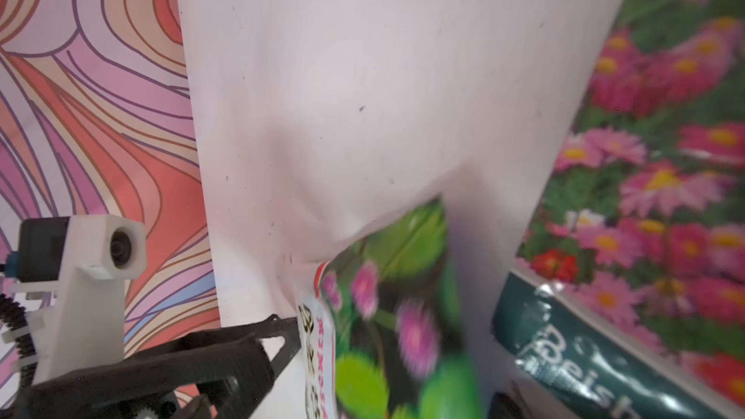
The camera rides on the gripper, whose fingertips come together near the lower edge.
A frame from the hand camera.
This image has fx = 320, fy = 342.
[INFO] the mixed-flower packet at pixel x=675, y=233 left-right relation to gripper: right
